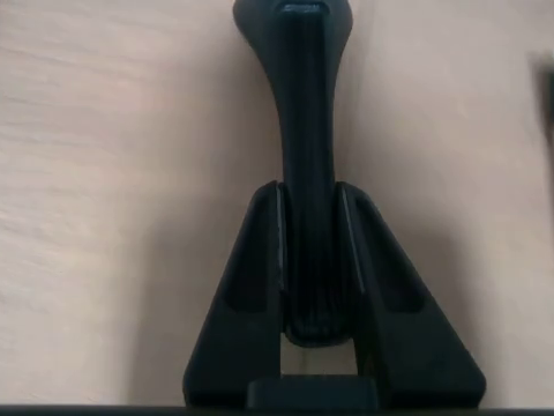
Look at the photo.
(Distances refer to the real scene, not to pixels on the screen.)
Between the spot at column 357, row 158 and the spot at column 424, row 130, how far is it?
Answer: 3.6 centimetres
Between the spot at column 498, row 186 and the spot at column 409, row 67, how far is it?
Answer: 7.2 centimetres
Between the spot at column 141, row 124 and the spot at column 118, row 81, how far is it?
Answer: 2.9 centimetres
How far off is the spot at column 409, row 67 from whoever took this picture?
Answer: 18.6 centimetres
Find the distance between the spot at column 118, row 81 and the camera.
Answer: 18.3 centimetres
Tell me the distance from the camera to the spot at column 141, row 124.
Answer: 17.3 centimetres
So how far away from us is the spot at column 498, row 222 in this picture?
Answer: 15.3 centimetres
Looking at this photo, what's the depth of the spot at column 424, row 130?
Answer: 17.2 centimetres
